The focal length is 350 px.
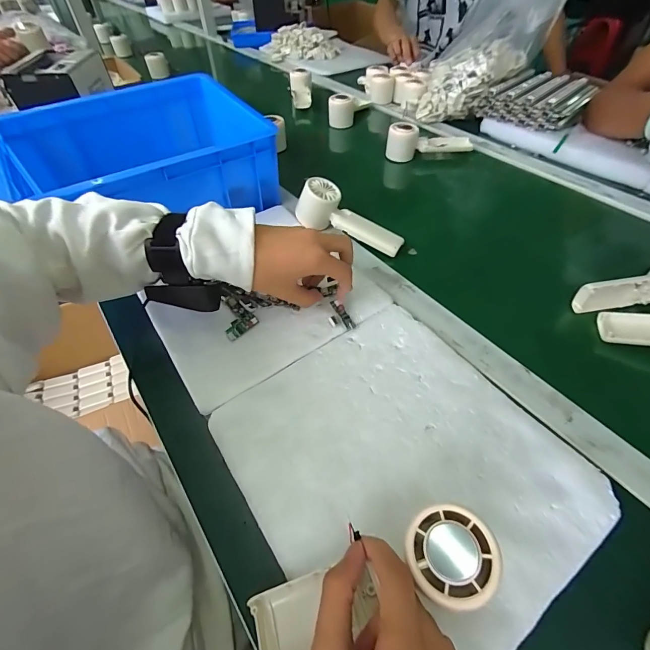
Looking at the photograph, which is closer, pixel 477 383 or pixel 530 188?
pixel 477 383

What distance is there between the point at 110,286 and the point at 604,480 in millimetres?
468

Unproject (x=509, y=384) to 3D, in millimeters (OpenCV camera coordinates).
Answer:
(188, 60, 357)

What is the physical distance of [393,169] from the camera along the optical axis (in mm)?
704

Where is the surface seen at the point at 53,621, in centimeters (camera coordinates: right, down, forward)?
(-17.3, 18.8, 22.2)

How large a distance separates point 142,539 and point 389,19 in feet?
5.02

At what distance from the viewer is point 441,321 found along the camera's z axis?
16.12 inches

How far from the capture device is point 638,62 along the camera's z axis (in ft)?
2.06

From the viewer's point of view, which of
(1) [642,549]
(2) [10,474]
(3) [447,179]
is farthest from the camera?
(3) [447,179]

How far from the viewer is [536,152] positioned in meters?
0.68

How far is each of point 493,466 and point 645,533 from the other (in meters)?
0.13

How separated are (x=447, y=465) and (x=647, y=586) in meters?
0.17

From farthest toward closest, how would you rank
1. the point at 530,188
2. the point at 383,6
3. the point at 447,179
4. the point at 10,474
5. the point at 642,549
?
the point at 383,6 > the point at 447,179 > the point at 530,188 > the point at 642,549 > the point at 10,474

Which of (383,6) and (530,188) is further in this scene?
(383,6)

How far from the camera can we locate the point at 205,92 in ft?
1.90

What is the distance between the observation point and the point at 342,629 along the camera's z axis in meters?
0.20

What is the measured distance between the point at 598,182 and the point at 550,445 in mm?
547

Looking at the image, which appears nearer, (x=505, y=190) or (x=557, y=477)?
(x=557, y=477)

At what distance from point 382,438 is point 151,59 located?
1250 mm

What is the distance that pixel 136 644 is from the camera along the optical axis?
27.3 centimetres

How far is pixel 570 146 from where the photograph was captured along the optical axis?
0.65m

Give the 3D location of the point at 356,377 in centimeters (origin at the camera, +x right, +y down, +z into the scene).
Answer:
(3.2, 5.3, 35.7)

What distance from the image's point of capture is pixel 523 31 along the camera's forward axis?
70.0 centimetres
